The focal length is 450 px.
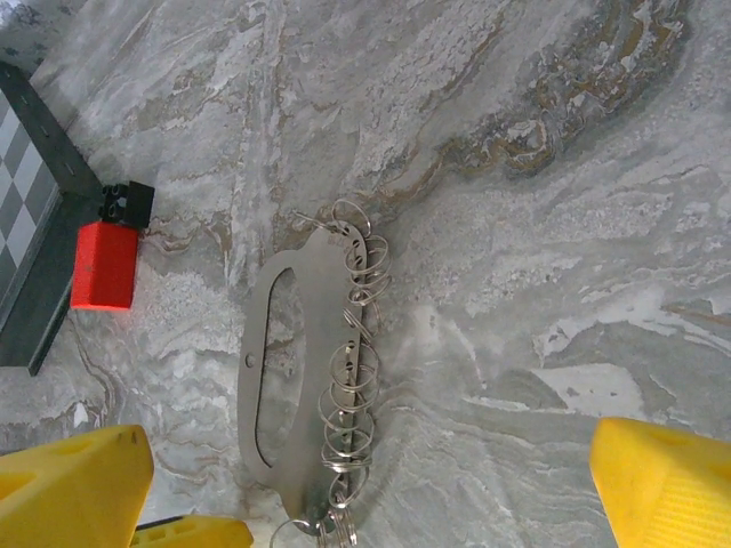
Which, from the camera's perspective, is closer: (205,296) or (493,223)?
(493,223)

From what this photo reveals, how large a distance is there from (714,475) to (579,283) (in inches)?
4.03

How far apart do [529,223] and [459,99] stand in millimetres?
68

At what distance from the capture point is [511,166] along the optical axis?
183 mm

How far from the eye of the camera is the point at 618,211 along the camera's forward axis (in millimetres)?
159

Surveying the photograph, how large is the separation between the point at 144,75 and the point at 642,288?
15.30 inches

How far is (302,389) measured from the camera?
0.23 meters

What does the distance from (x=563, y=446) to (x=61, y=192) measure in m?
0.36

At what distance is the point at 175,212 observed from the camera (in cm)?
31.1

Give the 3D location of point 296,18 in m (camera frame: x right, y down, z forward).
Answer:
(-0.043, -0.156, 0.271)

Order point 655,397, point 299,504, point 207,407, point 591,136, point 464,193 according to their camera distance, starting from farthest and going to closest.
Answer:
point 207,407, point 299,504, point 464,193, point 591,136, point 655,397

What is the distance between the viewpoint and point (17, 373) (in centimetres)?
41.5

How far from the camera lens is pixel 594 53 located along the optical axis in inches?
6.76

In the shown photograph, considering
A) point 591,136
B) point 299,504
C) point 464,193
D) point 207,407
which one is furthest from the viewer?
point 207,407

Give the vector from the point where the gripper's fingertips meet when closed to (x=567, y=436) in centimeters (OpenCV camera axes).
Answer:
(7.0, 2.2, 6.4)

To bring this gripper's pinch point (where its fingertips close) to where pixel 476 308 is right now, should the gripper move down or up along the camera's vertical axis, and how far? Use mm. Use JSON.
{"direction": "up", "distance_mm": 21}

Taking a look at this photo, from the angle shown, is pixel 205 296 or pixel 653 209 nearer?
pixel 653 209

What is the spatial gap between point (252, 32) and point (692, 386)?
12.04 inches

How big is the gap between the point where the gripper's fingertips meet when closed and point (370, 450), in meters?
0.12

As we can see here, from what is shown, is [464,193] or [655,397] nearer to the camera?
[655,397]

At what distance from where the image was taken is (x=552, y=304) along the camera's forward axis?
16.7 centimetres

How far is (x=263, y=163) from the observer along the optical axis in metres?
0.27

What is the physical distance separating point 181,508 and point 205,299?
0.12 metres

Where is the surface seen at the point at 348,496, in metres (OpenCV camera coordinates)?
(-0.008, 0.101, 0.203)

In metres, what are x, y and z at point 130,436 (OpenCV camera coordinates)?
(-0.047, 0.032, 0.088)

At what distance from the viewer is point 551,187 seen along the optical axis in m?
0.17

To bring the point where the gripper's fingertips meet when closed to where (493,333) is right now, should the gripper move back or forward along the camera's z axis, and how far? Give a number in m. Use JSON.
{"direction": "forward", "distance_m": 0.084}
